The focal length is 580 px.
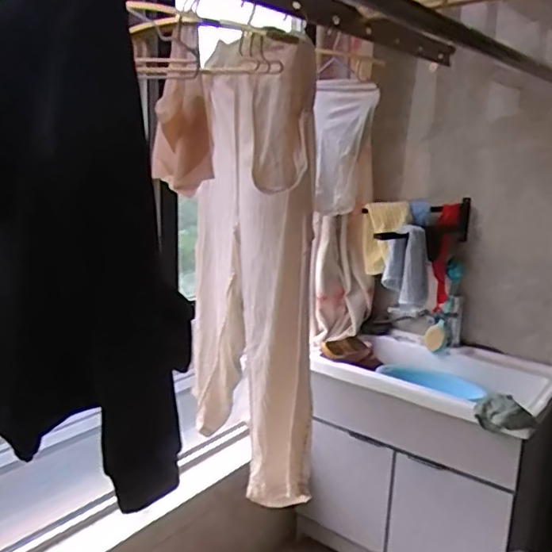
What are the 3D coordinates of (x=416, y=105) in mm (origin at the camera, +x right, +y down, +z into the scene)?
(640, -777, 2656)

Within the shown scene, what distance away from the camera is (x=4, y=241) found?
102.6cm

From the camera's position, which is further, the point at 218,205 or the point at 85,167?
the point at 218,205

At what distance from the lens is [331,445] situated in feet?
6.687

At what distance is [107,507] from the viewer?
5.422 feet

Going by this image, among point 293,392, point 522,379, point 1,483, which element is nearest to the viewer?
point 293,392

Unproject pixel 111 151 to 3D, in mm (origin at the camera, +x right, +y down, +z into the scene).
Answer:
(-276, -210, 979)

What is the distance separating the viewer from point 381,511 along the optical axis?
197.8 centimetres

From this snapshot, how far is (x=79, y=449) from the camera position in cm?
176.2

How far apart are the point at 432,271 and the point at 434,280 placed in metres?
0.038

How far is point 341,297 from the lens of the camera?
2431 mm

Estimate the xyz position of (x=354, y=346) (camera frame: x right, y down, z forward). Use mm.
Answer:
(291, 264, 2175)

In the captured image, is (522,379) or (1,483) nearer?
(1,483)

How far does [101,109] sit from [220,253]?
568 mm

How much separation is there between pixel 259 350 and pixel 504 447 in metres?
0.931

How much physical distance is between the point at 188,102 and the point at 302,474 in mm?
715

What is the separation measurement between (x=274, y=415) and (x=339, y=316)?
1.347 m

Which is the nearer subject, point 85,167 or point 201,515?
point 85,167

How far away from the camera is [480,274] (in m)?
2.280

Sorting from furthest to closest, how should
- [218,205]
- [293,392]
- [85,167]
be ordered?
1. [218,205]
2. [293,392]
3. [85,167]

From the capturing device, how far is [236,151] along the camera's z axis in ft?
4.111

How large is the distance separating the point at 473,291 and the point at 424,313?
8.81 inches

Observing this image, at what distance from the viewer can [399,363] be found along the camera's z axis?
230.0 centimetres
